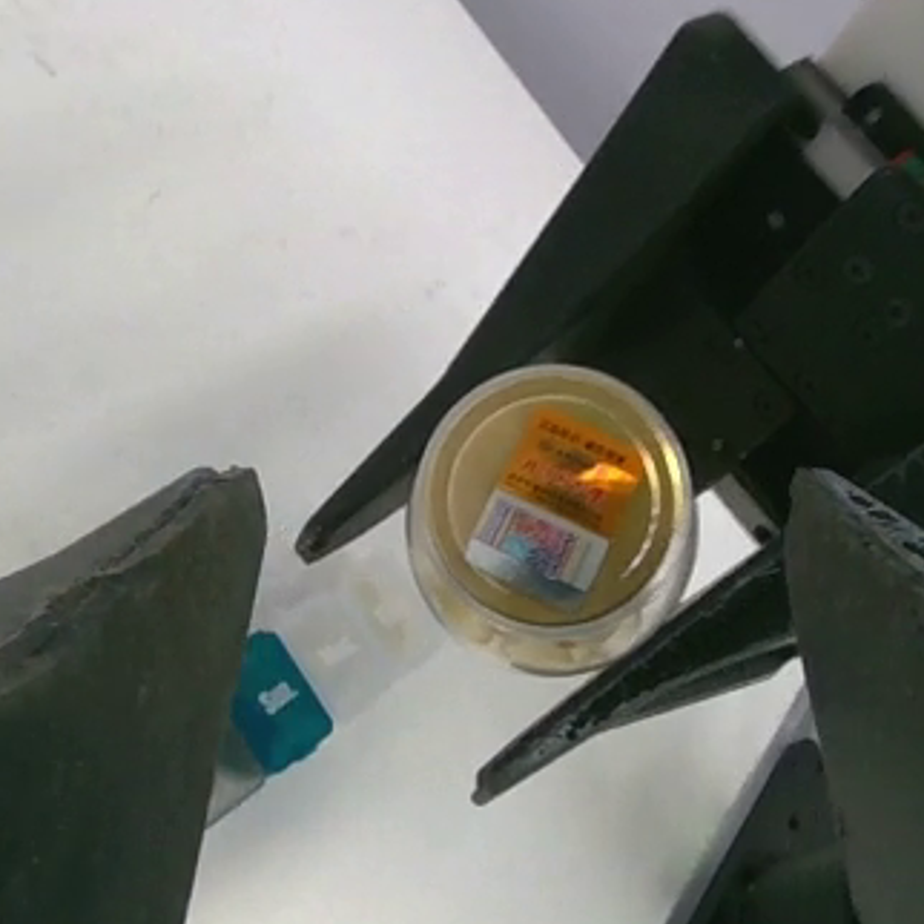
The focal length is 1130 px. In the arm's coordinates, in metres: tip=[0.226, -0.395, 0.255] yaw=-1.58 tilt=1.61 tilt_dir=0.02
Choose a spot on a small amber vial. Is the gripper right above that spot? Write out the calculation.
Small amber vial: at (552, 506)
Spot straight below the gripper: (444, 548)
Offset right in the picture ≈ 0.011 m
Offset up in the picture ≈ 0.006 m
Picture right, in the arm's axes = (cos(yaw), sin(yaw)) = (cos(-1.58), sin(-1.58)) = (-0.009, -1.000)
Picture up, in the arm's axes = (-sin(yaw), cos(yaw)) = (1.000, -0.009)
Move = offset right · picture right + offset up · picture up = 0.011 · (-0.009, -1.000) + 0.006 · (1.000, -0.009) = (0.006, -0.011) m
Target = tip + move = (0.226, -0.395) + (0.006, -0.011) = (0.232, -0.406) m
Distance to move = √(0.006² + (-0.011)²) = 0.013 m
Lined up (within 0.02 m)? 0.013 < 0.02, so yes
